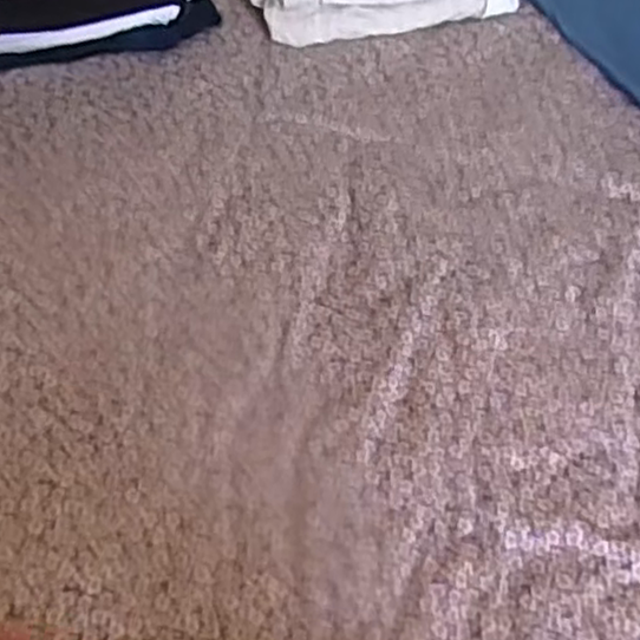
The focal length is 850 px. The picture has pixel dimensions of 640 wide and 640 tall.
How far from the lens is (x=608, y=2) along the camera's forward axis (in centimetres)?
92.9

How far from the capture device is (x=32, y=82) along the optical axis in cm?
80.9

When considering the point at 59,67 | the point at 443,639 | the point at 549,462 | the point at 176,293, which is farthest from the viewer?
the point at 59,67

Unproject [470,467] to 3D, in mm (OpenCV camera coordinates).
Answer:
(105, 103, 606)

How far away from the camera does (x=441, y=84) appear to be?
2.777 ft

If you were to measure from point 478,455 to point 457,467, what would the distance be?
0.020m

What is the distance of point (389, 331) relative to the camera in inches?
26.26

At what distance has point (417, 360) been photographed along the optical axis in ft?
2.144

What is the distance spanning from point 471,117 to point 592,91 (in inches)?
5.61

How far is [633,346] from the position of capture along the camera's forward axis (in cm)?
68.5

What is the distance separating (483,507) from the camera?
591mm

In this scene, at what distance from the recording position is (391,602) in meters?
0.549

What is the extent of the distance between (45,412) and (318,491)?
20.3cm

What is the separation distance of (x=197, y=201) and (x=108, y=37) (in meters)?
0.240

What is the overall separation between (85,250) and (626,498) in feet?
1.490

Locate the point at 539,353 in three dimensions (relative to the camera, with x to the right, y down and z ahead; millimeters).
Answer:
(171, 26, 669)

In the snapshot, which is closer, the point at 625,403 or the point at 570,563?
the point at 570,563

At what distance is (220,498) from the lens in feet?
1.926

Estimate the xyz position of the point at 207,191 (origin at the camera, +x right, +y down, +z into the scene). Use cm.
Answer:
(-9.9, -11.3, 74.4)

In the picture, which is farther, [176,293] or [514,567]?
[176,293]

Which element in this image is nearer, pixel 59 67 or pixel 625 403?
pixel 625 403

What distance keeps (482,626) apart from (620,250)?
0.354 meters

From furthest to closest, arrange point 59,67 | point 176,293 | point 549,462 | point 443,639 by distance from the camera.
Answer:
1. point 59,67
2. point 176,293
3. point 549,462
4. point 443,639
